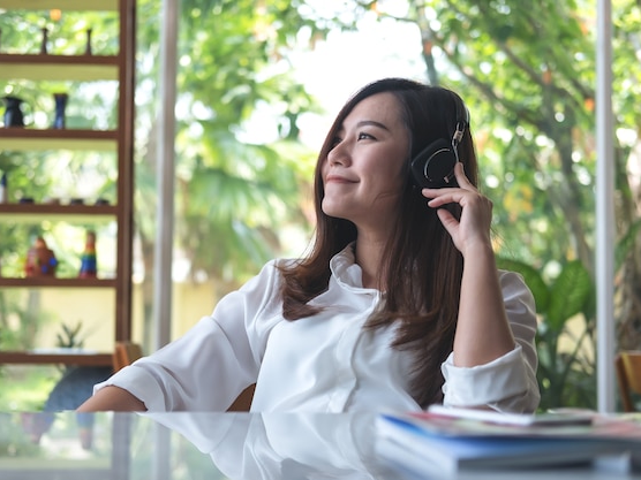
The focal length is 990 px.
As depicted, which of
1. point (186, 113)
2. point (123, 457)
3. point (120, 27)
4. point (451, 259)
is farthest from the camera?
point (186, 113)

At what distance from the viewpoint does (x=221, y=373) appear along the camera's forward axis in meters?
1.68

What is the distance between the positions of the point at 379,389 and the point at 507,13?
10.7 ft

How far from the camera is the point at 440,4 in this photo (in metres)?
4.47

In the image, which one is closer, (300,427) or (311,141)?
(300,427)

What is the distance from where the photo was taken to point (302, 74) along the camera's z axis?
4473 millimetres

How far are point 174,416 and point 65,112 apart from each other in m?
2.82

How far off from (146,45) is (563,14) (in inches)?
73.7

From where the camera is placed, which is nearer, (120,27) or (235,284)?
(120,27)

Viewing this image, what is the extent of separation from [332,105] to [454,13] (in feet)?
2.26

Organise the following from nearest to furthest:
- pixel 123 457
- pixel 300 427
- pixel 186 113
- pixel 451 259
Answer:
pixel 123 457, pixel 300 427, pixel 451 259, pixel 186 113

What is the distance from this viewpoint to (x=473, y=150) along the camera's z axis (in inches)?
71.1

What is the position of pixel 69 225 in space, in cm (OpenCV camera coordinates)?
(-107, -6, 424)

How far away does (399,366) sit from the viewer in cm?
155

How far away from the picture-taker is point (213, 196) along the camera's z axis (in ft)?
15.2

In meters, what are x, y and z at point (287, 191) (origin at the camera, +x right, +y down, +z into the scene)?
(-0.16, -0.23, 4.76)

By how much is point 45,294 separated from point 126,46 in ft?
3.75

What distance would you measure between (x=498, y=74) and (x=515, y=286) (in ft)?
9.92

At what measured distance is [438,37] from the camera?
4.46m

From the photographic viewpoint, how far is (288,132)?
450 centimetres

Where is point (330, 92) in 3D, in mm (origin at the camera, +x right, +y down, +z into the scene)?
(44, -666, 4465)

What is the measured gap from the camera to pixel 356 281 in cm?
173

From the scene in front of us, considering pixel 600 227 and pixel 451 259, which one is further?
pixel 600 227
